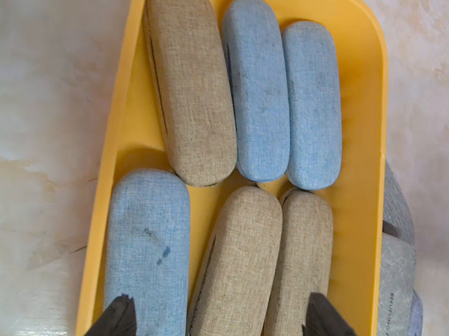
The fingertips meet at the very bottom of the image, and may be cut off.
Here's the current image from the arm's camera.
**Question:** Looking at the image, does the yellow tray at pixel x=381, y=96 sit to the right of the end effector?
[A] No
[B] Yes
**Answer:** [B] Yes

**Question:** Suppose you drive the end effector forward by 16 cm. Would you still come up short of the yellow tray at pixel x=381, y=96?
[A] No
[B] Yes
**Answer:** [B] Yes

